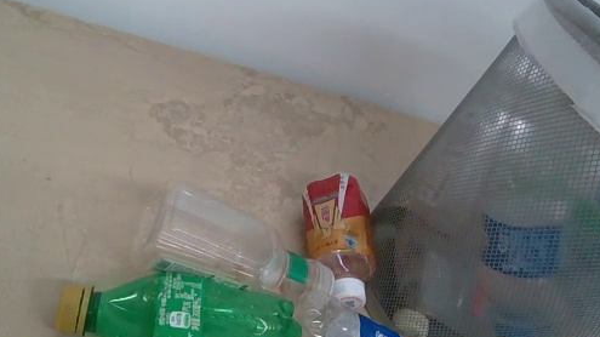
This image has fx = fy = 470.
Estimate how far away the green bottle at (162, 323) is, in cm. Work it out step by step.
Physical size ≈ 15.8 cm
Opposite edges: (57, 317), (300, 332)
Size in pixels = √((300 − 57)² + (332 − 317)²) = 243 px
Distance = focal length × physical size / size in pixels = 470 × 15.8 / 243 = 30.6 cm
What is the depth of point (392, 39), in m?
0.695
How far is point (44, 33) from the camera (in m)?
0.505
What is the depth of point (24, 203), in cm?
35.6
